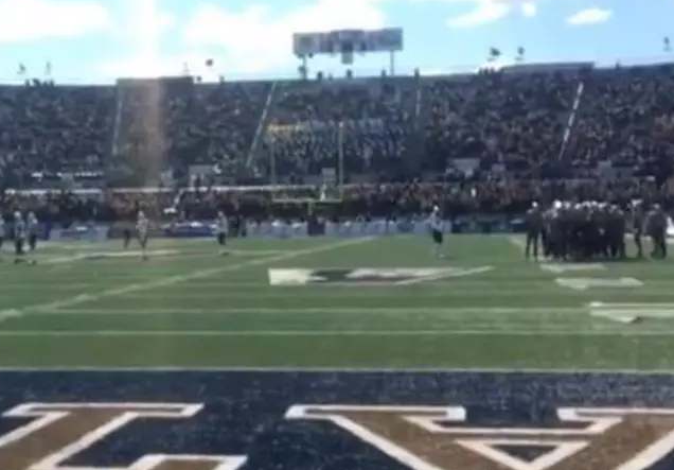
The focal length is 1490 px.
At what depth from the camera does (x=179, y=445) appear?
27.6 feet

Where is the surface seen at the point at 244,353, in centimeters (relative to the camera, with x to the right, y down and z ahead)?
(-81, 104, 1302)

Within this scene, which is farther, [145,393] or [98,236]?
[98,236]

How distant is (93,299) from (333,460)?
42.0 feet

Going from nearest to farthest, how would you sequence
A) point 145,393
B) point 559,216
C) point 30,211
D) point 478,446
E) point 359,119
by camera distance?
point 478,446 < point 145,393 < point 559,216 < point 30,211 < point 359,119

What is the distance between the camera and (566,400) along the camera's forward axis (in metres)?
9.99

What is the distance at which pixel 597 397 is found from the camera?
10.1 meters

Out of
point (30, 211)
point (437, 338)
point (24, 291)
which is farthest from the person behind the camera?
point (30, 211)

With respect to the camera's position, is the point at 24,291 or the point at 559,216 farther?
the point at 559,216

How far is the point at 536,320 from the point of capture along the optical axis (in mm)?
15748

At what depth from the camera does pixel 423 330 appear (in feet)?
49.0

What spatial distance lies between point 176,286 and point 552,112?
5482 centimetres

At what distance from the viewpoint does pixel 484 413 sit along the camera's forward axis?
946cm

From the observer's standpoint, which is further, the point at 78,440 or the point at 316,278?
the point at 316,278

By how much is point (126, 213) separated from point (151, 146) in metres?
20.6

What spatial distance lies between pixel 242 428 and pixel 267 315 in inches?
316

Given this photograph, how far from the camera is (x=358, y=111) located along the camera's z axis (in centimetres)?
7972

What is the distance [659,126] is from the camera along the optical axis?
71024 millimetres

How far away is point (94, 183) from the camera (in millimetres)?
73194

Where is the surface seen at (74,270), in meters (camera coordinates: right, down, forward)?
(-5.09, 0.68, 28.80)

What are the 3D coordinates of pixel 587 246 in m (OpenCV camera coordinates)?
(4.90, 0.23, 29.50)

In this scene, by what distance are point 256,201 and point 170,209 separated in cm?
417

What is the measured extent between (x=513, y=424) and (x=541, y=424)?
6.5 inches
